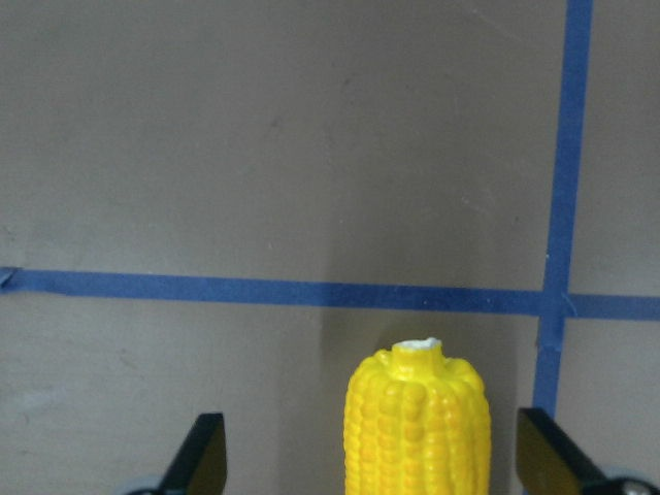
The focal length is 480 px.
Measure the gap from the fingertips to the corn. Use a full sentence.

The separation between the fingertips and the corn measures 2.0 cm.

